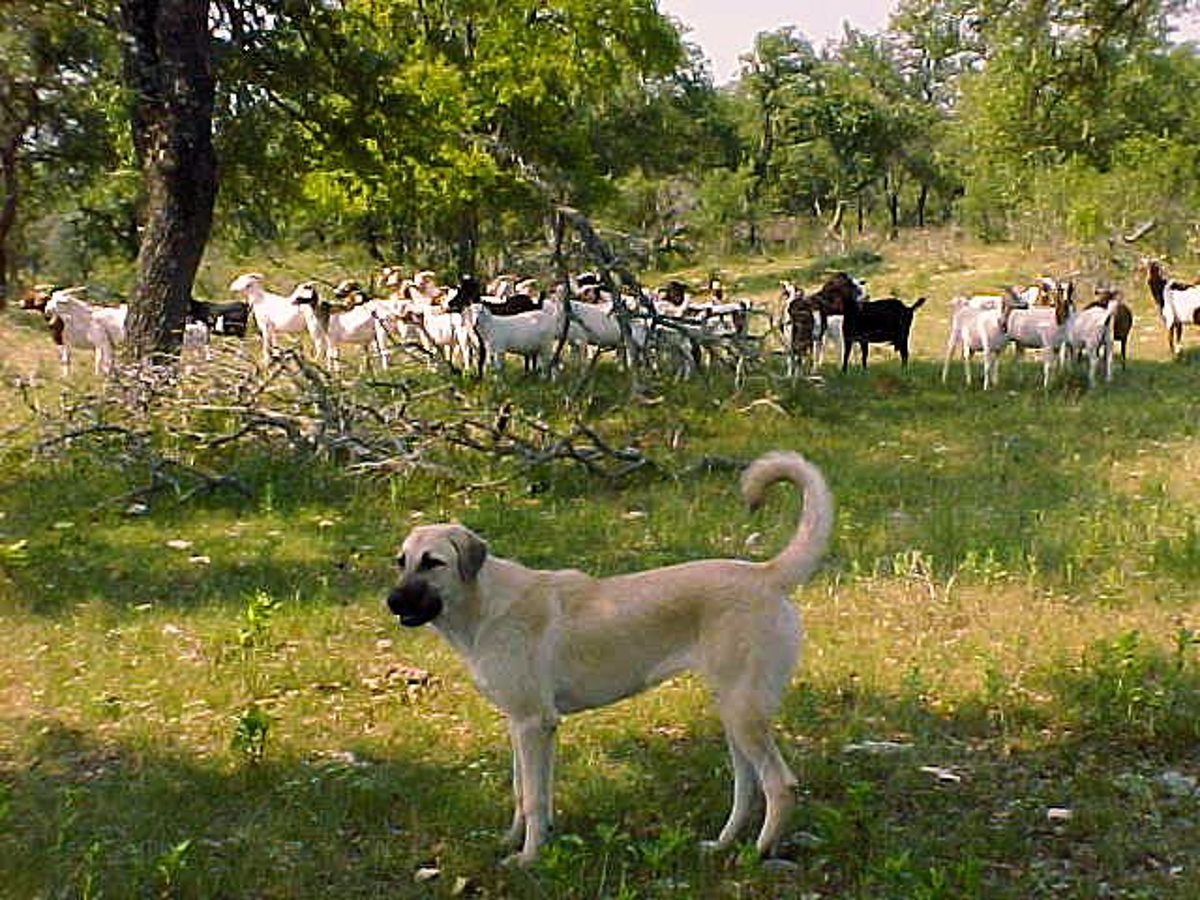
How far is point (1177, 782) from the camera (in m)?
5.141
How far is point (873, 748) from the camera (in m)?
5.637
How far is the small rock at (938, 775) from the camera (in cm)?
533.2
